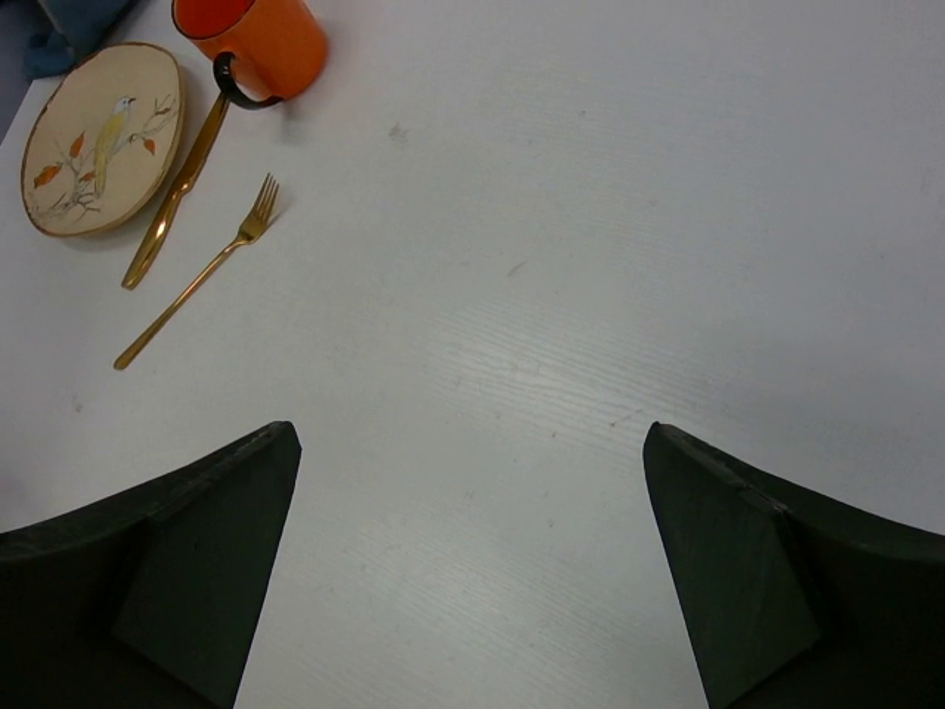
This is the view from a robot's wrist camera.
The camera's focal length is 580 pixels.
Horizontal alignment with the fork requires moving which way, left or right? left
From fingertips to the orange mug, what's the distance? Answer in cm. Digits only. 41.1
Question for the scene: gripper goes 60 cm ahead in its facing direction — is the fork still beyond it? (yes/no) No
